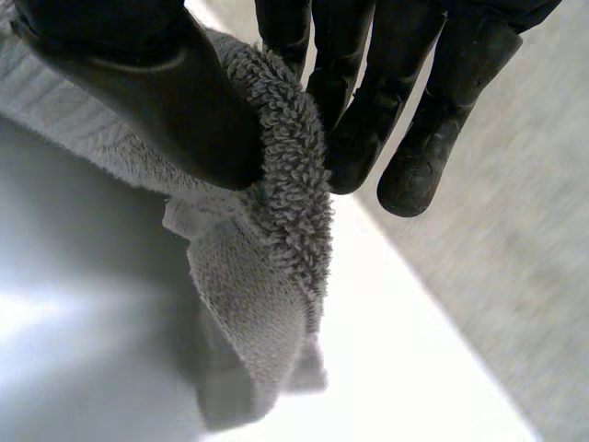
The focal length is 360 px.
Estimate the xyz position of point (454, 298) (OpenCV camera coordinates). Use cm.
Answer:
(26.7, 13.2, 59.1)

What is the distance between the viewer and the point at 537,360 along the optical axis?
53.3cm

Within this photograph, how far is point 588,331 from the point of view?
499 mm

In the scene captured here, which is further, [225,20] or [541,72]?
[225,20]

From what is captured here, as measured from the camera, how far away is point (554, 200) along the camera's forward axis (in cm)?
51.1

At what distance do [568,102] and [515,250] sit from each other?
0.22 meters

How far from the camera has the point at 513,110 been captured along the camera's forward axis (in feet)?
1.74

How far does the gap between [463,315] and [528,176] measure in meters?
0.24

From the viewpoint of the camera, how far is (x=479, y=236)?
566 millimetres

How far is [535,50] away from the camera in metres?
0.51

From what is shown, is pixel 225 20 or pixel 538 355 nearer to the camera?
pixel 538 355

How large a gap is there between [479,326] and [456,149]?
0.28 meters

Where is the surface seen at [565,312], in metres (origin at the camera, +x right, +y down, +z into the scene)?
(0.391, 0.135, 0.511)

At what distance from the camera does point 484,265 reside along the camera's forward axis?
56.4 cm

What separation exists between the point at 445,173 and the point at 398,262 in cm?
16.5

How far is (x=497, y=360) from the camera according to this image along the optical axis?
1.840ft

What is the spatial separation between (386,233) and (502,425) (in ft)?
1.07

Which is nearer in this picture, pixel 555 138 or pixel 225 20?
pixel 555 138

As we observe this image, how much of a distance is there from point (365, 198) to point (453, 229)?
157mm

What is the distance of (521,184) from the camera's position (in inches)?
20.91

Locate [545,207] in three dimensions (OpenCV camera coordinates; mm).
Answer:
(366, -15, 517)
